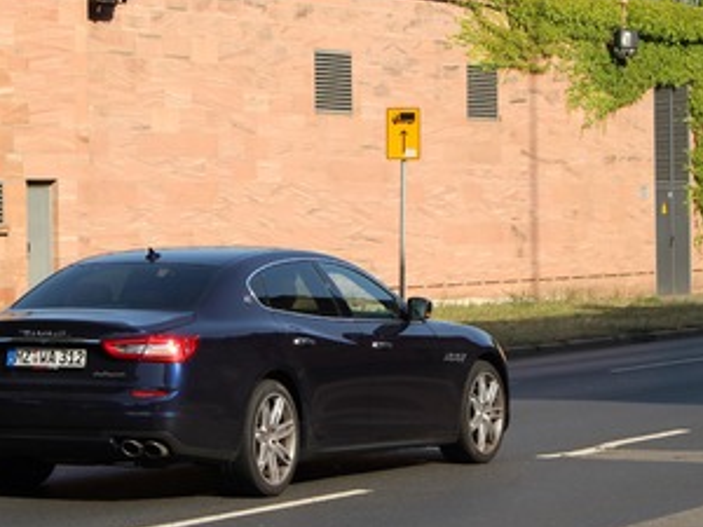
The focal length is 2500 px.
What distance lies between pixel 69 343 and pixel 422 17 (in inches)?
1159

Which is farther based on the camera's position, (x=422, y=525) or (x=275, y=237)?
(x=275, y=237)

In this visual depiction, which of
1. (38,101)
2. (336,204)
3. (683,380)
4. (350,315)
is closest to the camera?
(350,315)

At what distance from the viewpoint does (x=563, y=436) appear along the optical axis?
19.9 meters

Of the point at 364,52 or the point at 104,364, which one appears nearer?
the point at 104,364

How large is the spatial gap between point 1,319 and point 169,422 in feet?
4.42

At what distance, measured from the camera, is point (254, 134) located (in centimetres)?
3952

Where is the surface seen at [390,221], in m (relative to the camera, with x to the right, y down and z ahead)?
(0.66, -0.72, 42.74)

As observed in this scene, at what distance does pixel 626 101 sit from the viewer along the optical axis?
50.1m

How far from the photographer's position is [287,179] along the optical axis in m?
40.3

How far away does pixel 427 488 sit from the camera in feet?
52.6

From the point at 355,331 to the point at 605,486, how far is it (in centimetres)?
195

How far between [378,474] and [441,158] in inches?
1086

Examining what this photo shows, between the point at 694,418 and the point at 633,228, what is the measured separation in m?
29.1

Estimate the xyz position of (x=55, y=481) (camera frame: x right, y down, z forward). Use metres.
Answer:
(-1.99, 1.46, 16.73)

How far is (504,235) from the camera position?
46088mm

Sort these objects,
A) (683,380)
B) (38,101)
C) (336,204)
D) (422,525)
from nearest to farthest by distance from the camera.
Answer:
(422,525) < (683,380) < (38,101) < (336,204)

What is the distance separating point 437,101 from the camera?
44376 mm

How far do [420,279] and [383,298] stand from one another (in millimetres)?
26283

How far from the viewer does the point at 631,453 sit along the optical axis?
1835 centimetres

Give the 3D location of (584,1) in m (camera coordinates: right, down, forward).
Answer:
(4.50, -5.06, 48.46)

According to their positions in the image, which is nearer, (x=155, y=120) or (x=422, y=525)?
(x=422, y=525)

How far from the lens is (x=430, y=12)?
1734 inches
